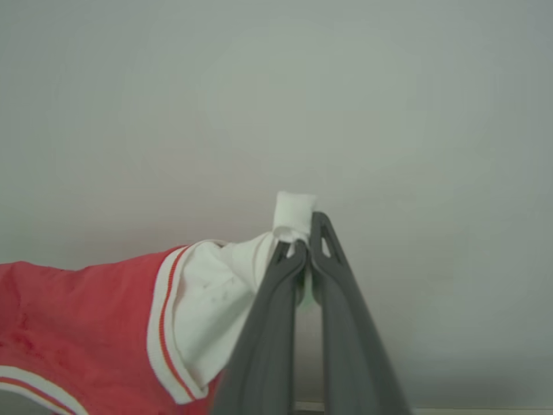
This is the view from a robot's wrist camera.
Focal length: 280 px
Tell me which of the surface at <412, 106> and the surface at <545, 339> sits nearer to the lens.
the surface at <412, 106>

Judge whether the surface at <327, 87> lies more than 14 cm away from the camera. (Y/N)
Y

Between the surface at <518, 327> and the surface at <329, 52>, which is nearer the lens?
the surface at <329, 52>

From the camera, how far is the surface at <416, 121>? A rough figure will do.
23 cm

